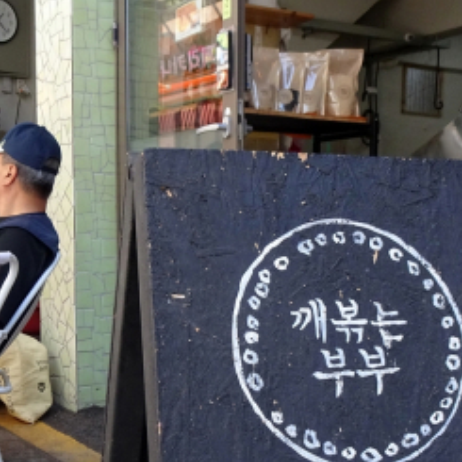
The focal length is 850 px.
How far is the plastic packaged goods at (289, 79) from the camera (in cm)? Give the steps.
Opposite edges: (292, 52), (290, 112)
Actual size ≈ 33.0 cm
Apparent size = √((292 − 290)² + (112 − 52)²) = 60 px
Depth = focal length × actual size / apparent size = 850 × 33.0 / 60 = 467.5 cm
